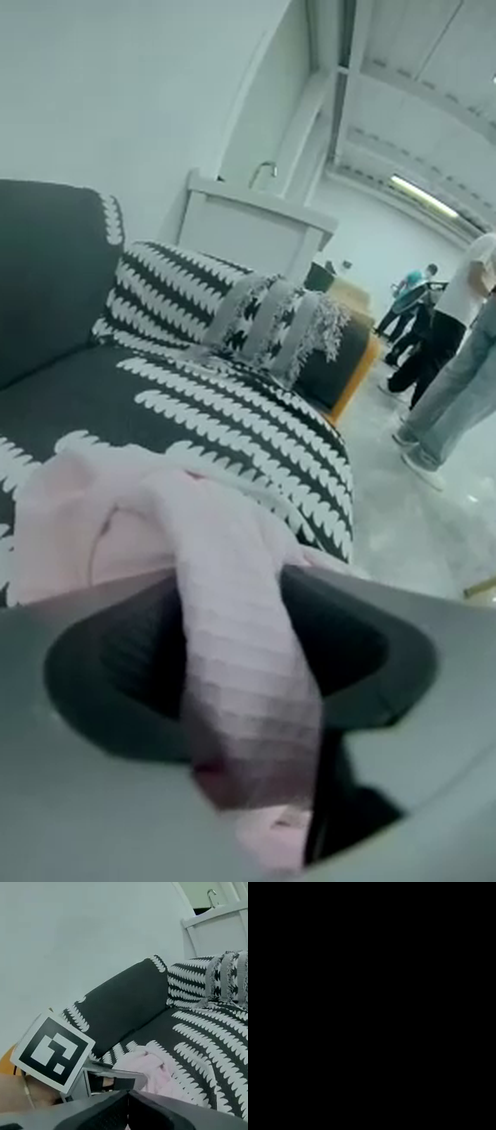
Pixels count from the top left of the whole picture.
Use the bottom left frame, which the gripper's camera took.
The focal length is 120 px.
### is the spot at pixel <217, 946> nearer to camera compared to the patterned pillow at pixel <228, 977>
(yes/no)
No

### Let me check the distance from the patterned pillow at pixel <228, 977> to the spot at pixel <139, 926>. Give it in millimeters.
My estimate is 572 mm.

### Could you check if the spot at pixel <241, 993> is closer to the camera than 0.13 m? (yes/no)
No

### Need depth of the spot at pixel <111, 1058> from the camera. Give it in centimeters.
Looks like 49.5 cm.

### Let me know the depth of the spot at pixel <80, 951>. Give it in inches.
Roughly 23.5 in.

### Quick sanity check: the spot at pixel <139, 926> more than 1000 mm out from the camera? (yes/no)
No

